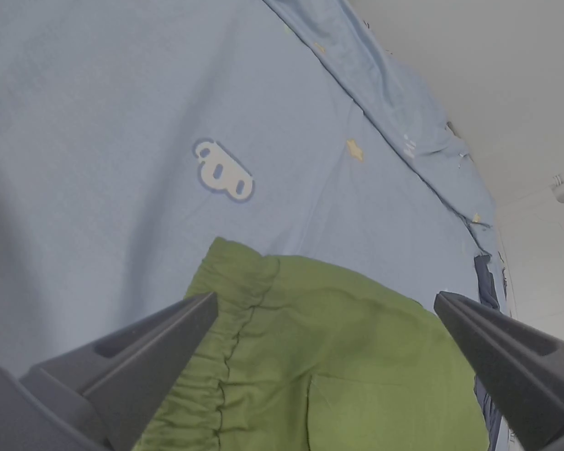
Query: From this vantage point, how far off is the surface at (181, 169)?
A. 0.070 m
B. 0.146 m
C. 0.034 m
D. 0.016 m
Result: B
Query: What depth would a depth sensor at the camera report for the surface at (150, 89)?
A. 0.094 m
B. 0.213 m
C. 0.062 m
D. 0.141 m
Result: D
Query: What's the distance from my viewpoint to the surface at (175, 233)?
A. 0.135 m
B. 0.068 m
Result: A
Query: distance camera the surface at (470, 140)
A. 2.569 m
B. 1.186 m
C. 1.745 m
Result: B
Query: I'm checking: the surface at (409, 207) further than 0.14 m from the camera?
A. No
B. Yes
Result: B
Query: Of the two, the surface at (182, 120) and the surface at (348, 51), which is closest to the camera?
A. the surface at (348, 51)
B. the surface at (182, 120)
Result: B
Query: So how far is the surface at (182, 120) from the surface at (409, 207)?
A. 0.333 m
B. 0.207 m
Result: A
